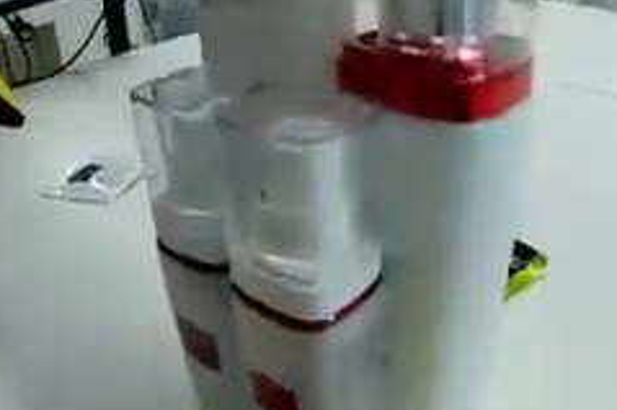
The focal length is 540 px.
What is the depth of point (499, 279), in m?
0.12
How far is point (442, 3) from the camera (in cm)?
9.6
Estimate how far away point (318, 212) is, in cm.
9.9
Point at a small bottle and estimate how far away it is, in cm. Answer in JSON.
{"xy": [305, 251], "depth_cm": 10.2}
